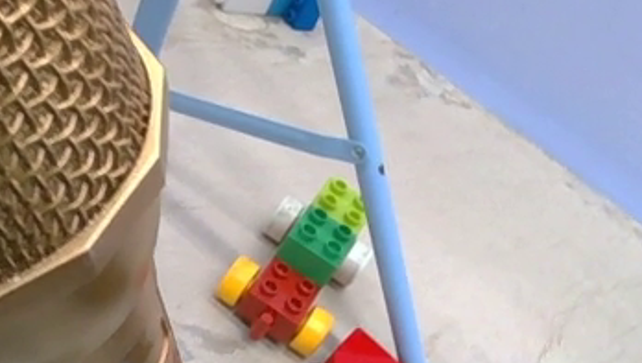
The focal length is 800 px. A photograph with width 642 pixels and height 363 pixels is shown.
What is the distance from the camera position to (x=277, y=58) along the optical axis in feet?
2.060

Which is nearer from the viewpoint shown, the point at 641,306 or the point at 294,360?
the point at 294,360

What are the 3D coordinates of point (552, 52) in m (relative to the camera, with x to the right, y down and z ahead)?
(0.177, -0.099, 0.699)

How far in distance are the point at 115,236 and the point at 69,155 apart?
11 millimetres

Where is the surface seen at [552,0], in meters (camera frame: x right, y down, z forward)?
(0.172, -0.136, 0.685)

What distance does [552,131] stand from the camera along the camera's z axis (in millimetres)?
718

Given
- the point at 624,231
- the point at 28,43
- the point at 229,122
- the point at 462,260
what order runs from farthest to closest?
the point at 624,231, the point at 462,260, the point at 229,122, the point at 28,43

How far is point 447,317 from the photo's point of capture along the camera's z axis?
0.515 meters

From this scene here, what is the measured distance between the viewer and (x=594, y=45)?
684 millimetres

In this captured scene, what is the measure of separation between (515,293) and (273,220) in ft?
0.597

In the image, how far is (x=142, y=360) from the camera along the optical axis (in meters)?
0.109

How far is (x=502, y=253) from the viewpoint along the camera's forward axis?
1.918ft

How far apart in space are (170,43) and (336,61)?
236 mm

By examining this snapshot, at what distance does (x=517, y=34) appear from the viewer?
0.707 meters

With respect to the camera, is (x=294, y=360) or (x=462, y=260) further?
(x=462, y=260)

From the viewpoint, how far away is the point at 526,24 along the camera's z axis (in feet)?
2.299

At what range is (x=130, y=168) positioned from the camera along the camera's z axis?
3.39 inches

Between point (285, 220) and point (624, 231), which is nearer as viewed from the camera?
point (285, 220)

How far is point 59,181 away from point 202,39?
0.538 metres

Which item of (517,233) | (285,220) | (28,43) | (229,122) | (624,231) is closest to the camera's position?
(28,43)

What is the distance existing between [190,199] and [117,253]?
40.2cm

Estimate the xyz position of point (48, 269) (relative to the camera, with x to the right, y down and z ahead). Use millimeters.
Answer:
(-28, 9, 80)
